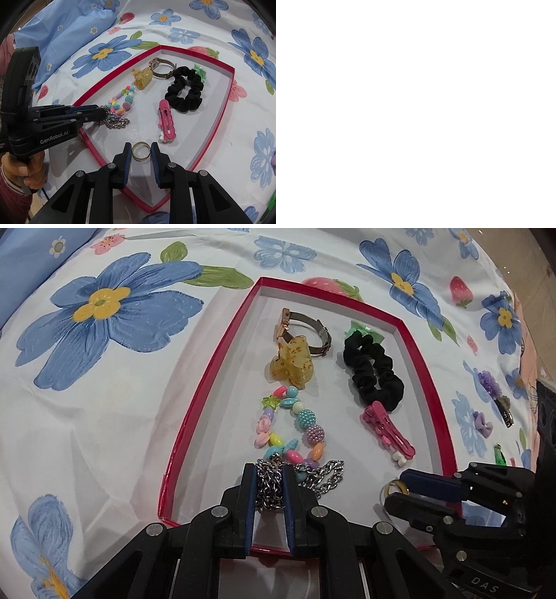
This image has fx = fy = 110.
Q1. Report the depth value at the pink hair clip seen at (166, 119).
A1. 13.6 cm.

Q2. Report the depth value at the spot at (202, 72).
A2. 16.0 cm.

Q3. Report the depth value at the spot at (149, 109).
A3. 16.4 cm.

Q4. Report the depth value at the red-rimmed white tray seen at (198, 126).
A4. 13.0 cm.

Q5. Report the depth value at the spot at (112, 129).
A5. 15.8 cm.

